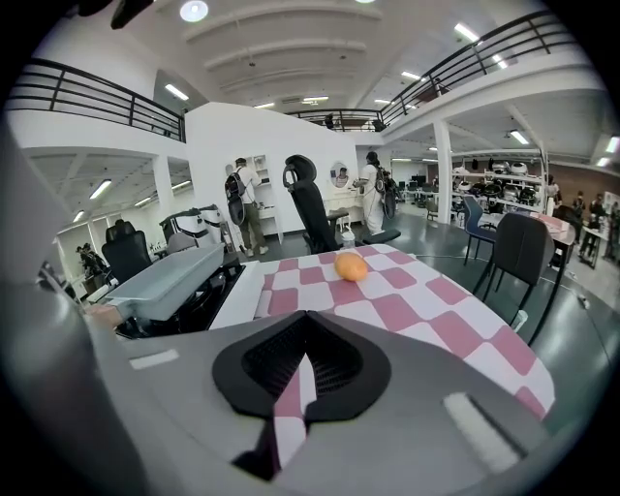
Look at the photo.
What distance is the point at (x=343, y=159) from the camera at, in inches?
121.1 inches
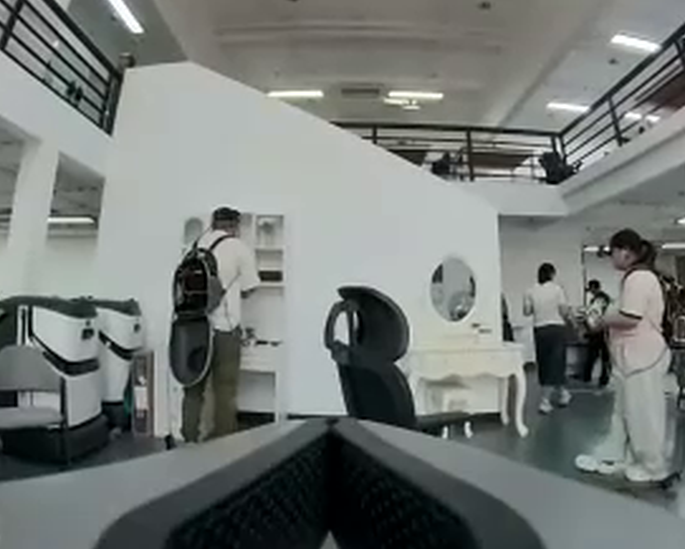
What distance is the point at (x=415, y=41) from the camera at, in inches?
256.3 inches
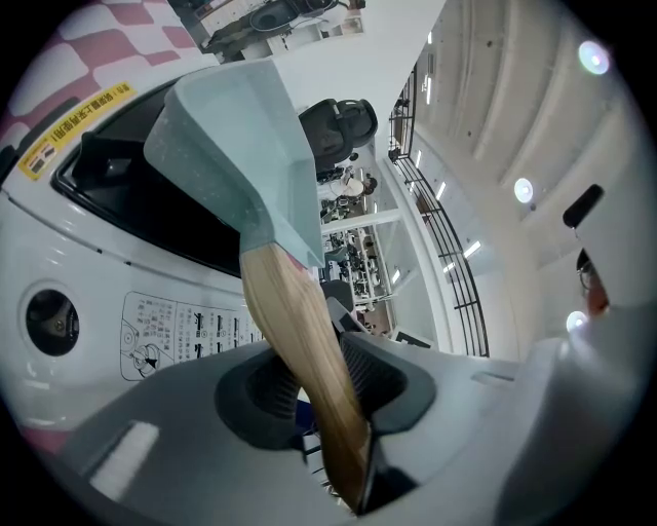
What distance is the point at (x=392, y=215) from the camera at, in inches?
149.4 inches
